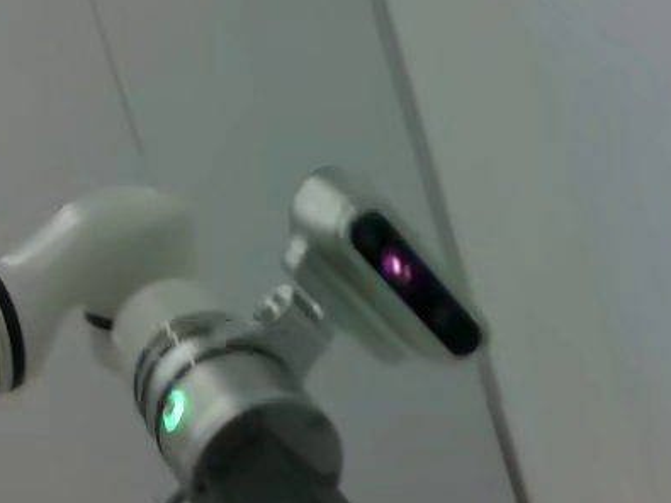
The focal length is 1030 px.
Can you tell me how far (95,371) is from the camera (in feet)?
4.531

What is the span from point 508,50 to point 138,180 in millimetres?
577

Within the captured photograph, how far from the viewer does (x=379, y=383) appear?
4.726ft

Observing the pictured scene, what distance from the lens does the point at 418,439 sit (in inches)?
57.07

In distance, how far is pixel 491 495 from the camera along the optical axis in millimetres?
1465

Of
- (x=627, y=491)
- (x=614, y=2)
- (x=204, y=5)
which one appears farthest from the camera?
(x=204, y=5)

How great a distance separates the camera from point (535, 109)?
100.4 centimetres

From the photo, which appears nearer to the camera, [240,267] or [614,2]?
[614,2]

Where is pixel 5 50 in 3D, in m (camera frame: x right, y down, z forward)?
(-0.425, -0.260, 1.360)

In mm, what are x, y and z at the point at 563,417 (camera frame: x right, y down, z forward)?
(268, 196, 1203)

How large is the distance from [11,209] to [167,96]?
25.2cm

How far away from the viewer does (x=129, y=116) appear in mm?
1383

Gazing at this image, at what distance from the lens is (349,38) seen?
140.8cm

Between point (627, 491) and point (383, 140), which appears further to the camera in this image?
point (383, 140)

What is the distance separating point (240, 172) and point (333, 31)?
23.0 cm

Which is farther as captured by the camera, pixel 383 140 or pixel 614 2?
pixel 383 140

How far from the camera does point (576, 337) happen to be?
108.5cm

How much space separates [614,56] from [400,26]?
22.45 inches

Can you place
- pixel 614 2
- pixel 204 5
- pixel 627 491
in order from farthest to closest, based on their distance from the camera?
1. pixel 204 5
2. pixel 627 491
3. pixel 614 2

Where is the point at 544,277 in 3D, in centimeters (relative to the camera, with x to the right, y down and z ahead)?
(23.0, 2.9, 112.2)

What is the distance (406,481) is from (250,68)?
0.614 meters

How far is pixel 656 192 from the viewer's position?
818mm

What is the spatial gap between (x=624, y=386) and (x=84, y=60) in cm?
81.2
